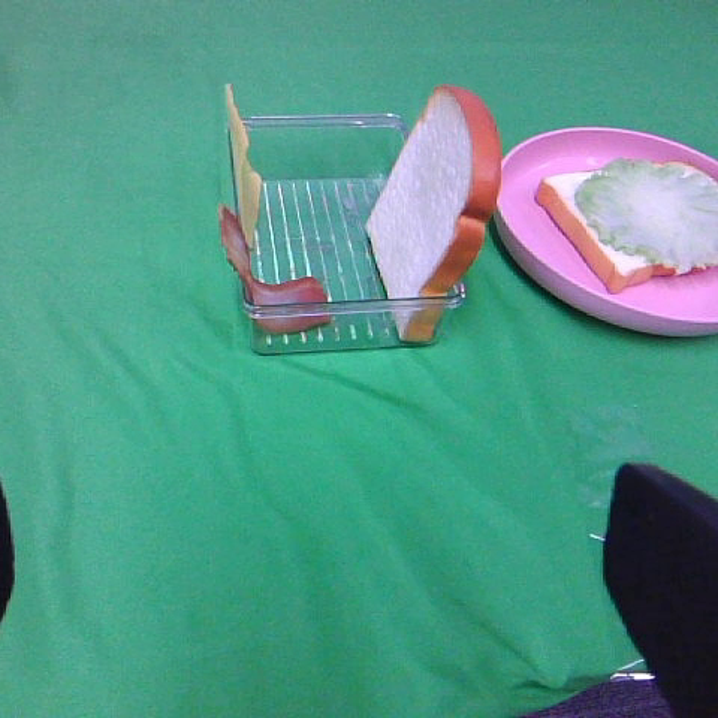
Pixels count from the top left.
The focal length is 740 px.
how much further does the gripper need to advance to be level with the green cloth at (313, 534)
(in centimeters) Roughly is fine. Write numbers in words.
Twenty-two centimetres.
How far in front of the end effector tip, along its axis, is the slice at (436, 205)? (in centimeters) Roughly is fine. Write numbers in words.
Thirty-three centimetres.
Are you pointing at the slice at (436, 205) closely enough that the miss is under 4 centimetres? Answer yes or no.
No.
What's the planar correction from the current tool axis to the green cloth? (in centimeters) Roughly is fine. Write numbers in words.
One centimetre to the right, seventeen centimetres down.
